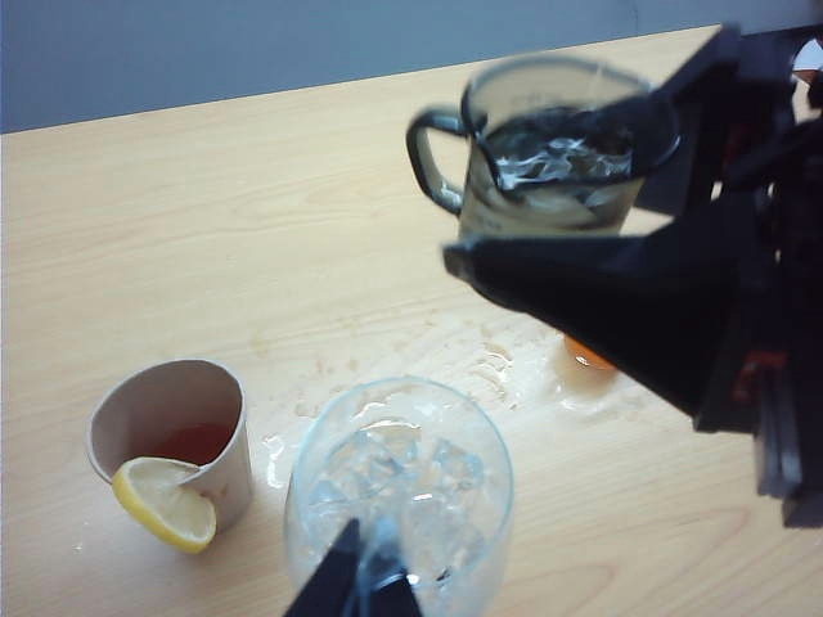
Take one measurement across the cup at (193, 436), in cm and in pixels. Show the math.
True size: about 7.9 cm
Edges: (106, 398), (248, 461)
Size in pixels = sqrt((248 - 106)^2 + (461 - 398)^2) = 155 px
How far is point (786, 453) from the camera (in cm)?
11.6
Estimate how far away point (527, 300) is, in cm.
16.8
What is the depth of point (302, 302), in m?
0.468
